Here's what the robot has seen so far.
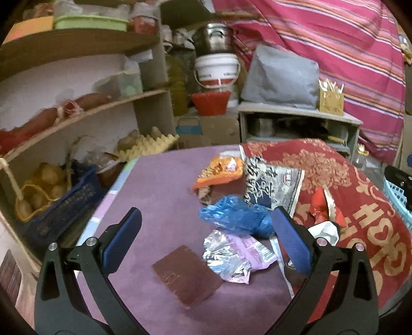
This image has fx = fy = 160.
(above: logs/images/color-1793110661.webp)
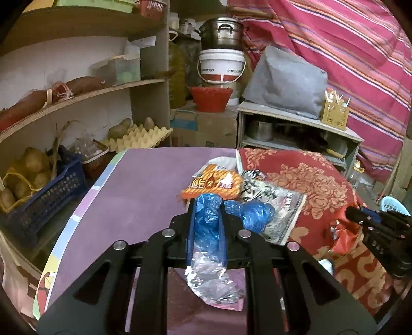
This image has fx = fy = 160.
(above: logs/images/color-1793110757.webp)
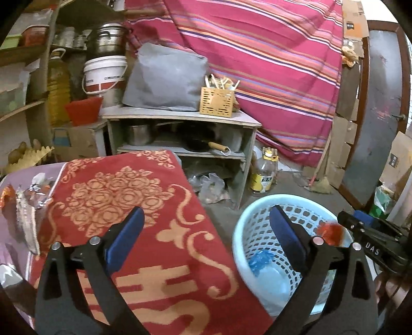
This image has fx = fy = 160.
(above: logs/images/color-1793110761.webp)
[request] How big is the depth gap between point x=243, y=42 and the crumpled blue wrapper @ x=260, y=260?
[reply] 0.472 m behind.
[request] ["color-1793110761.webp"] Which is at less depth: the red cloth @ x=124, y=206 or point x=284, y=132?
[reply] The red cloth @ x=124, y=206 is nearer.
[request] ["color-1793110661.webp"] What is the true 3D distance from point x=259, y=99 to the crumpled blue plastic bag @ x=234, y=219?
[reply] Straight line: 0.938 m.
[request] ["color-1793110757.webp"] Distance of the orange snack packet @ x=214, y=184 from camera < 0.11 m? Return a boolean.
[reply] False
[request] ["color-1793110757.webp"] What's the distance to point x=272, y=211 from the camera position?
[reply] Looks like 0.153 m.
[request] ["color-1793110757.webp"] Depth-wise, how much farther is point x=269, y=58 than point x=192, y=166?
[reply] That's about 0.288 m.
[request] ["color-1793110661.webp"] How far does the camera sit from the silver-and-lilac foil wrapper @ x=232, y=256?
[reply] It's about 0.171 m away.
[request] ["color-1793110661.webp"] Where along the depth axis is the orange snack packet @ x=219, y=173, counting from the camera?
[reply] The depth is 0.262 m.
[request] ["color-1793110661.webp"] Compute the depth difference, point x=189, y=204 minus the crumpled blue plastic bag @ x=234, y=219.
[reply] Around 0.136 m deeper.
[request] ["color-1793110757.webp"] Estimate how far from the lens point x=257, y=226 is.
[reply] Approximately 0.134 m.
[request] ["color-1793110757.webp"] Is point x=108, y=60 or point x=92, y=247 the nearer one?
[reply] Point x=92, y=247, by the look of it.
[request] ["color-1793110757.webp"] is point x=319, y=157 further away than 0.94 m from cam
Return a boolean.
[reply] False
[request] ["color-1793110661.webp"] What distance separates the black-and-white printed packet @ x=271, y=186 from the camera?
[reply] 0.245 m, roughly.
